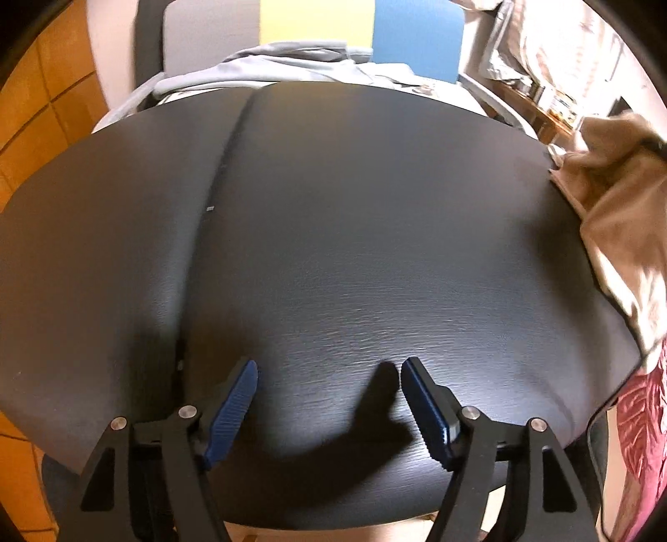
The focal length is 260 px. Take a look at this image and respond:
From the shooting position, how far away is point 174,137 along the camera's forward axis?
189mm

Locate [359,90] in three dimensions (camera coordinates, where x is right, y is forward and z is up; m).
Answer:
(0.036, 0.225, 0.228)

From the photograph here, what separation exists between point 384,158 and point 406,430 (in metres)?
0.184

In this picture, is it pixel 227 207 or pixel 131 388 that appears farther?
pixel 227 207

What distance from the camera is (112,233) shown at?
5.61 inches

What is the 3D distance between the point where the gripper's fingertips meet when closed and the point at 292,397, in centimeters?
2.9

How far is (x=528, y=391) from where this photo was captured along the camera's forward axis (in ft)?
0.388

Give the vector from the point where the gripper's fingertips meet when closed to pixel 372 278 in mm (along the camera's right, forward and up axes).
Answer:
(24, 5, 41)

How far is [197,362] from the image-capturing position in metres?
0.116

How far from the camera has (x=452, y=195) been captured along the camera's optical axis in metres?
0.166

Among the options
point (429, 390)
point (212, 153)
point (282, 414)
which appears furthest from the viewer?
point (212, 153)

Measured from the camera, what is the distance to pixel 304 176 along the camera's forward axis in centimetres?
16.6

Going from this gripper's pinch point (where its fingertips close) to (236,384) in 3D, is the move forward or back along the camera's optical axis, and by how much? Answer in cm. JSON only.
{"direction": "back", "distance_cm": 4.0}

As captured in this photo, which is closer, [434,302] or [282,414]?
[282,414]

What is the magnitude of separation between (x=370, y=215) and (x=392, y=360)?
0.087 meters

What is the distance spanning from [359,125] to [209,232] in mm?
158

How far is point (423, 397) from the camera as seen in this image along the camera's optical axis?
8.5cm

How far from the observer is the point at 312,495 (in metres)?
0.095

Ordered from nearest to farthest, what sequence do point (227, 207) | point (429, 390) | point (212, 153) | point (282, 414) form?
1. point (429, 390)
2. point (282, 414)
3. point (227, 207)
4. point (212, 153)

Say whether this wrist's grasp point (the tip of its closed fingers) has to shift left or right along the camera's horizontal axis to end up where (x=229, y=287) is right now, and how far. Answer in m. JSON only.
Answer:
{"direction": "left", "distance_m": 0.053}

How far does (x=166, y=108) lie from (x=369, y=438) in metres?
0.398

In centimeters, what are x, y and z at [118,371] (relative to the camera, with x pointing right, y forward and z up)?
(-12.3, 10.7, -4.7)

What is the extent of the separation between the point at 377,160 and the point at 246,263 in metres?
0.124

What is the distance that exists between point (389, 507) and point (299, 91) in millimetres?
358

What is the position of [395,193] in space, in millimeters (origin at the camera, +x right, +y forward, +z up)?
(46, 162, 67)

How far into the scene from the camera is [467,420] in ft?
0.222
